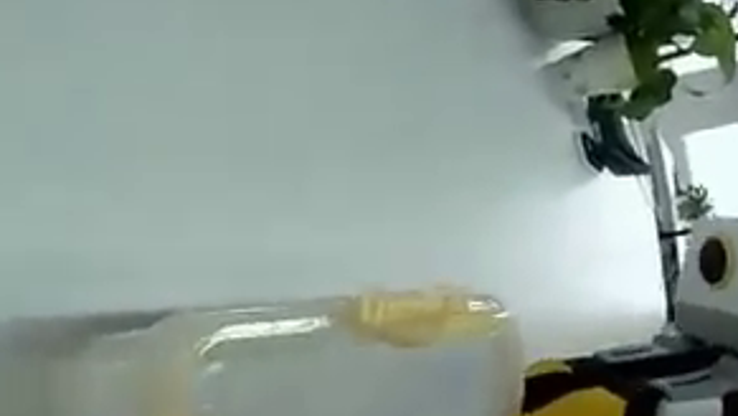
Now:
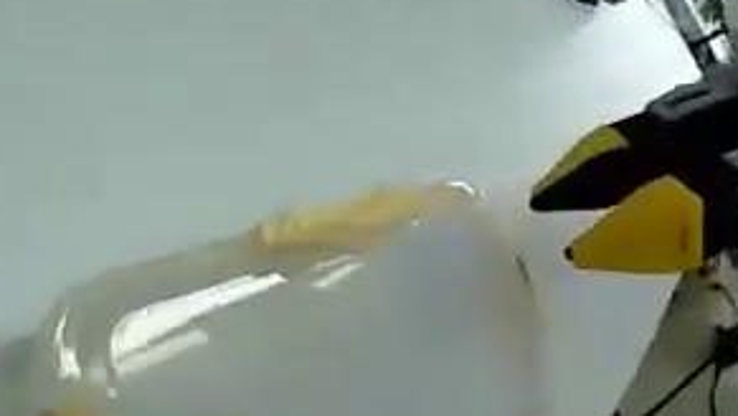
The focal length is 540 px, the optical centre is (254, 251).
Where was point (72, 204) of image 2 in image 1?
[104, 190]
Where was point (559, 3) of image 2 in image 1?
[570, 159]
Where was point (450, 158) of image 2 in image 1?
[444, 274]
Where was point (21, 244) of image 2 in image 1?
[39, 212]
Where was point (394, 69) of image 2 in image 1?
[425, 173]
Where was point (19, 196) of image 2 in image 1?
[53, 159]
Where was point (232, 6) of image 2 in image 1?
[311, 53]
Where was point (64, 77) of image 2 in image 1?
[140, 54]
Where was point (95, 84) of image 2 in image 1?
[166, 75]
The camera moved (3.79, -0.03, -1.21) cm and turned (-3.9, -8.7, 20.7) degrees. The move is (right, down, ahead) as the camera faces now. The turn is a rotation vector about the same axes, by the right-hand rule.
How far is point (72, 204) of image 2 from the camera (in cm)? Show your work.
In image 1: (104, 190)
Lens distortion: too large to triangulate
Estimated depth ≈ 19.2 cm
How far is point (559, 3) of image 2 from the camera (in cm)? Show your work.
In image 1: (570, 159)
Lens distortion: too large to triangulate
Estimated depth ≈ 49.8 cm
